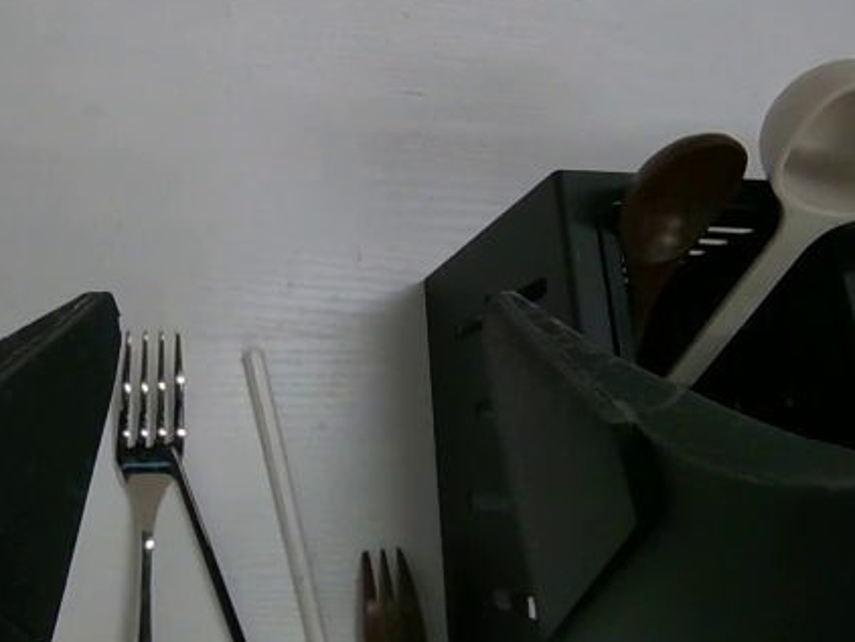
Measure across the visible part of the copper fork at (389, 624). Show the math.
Actual size ≈ 2.3 cm
Endpoints: (361, 628), (422, 621)
Size in pixels = sqrt((422 - 361)^2 + (628 - 621)^2) = 61 px
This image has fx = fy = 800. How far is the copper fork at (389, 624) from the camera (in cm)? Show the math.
Distance from the camera = focal length * actual size / size in pixels = 800 * 2.3 / 61 = 30.2 cm
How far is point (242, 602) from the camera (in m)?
0.296
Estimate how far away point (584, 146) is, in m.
0.392
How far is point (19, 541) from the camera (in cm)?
10.3
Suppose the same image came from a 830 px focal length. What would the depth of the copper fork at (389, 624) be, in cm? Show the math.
Distance from the camera = focal length * actual size / size in pixels = 830 * 2.3 / 61 = 31.3 cm
